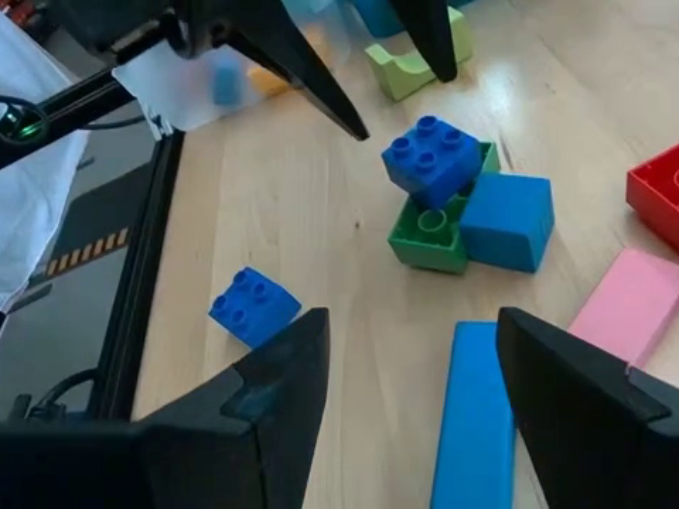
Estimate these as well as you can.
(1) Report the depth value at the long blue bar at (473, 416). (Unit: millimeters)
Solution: 156 mm
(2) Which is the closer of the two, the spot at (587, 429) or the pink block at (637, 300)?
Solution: the spot at (587, 429)
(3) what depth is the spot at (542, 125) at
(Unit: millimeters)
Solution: 237 mm
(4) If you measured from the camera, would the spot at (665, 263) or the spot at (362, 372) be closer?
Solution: the spot at (665, 263)
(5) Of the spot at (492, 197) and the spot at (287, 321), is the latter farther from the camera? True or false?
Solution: true
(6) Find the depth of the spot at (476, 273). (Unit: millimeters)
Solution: 204 mm
